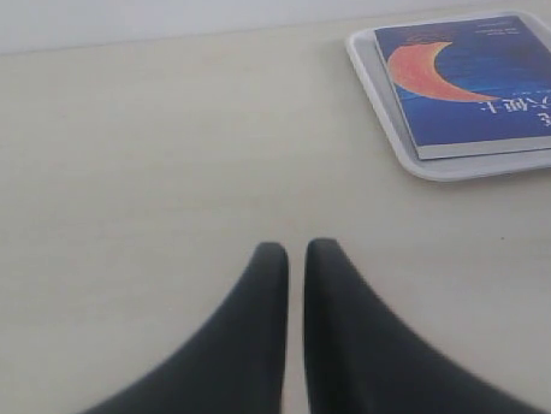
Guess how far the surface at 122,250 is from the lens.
40.6 cm

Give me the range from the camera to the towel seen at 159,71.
not in this picture

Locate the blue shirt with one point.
blue shirt not visible

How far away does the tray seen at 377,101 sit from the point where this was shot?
49.2 cm

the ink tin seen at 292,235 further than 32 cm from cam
not in this picture

